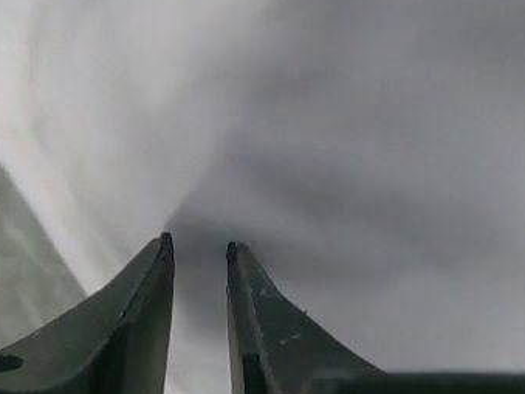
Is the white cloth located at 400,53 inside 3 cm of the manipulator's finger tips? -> no
